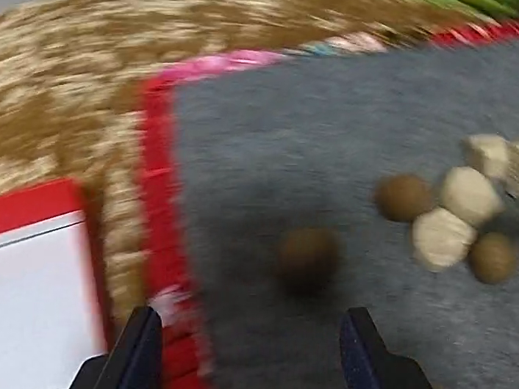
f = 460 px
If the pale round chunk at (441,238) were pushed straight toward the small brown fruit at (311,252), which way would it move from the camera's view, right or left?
left

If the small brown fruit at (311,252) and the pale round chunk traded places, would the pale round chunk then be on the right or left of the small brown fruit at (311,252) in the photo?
left

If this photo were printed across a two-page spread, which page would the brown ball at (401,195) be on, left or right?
right

